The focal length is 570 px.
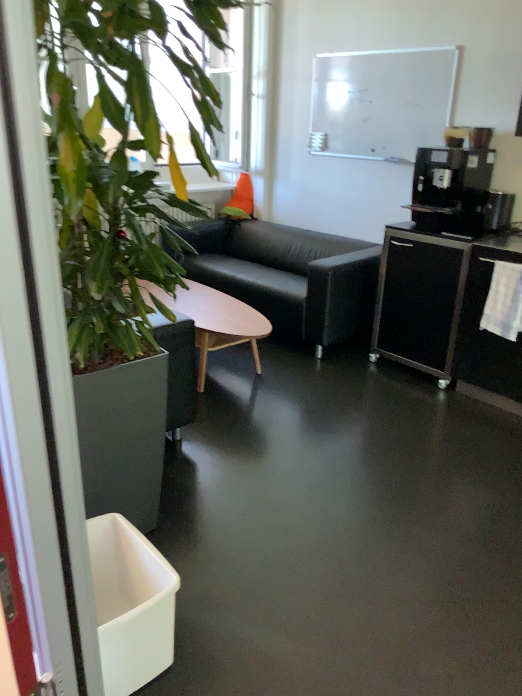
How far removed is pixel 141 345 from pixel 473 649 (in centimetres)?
140

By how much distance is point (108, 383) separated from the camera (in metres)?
1.87

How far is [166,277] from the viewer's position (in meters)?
1.81

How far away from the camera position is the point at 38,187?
83 cm

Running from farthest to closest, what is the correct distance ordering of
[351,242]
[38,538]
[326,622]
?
[351,242]
[326,622]
[38,538]

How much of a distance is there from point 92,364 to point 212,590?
86 centimetres

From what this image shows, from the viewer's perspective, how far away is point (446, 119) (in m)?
3.67

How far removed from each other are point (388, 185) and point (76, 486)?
361 cm

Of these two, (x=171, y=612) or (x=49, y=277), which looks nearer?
(x=49, y=277)

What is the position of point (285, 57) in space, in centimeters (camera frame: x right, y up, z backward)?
(20, 224, -454)

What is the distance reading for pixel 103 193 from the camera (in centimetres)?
171

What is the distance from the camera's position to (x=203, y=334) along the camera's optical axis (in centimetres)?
316

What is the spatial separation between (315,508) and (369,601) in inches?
20.1

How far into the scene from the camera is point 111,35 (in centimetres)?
153

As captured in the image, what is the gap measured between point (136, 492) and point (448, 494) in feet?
4.37

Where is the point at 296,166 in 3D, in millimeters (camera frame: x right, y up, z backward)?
(300, 1439, -4738)

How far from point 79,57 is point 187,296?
205cm

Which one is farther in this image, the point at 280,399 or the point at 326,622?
the point at 280,399

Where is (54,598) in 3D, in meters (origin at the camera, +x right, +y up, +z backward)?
(-0.38, -0.48, -1.07)

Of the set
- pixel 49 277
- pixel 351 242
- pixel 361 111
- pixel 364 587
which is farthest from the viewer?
pixel 351 242

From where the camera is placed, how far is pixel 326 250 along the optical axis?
164 inches

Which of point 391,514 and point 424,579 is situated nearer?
point 424,579

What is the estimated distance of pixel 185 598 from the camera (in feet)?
6.26
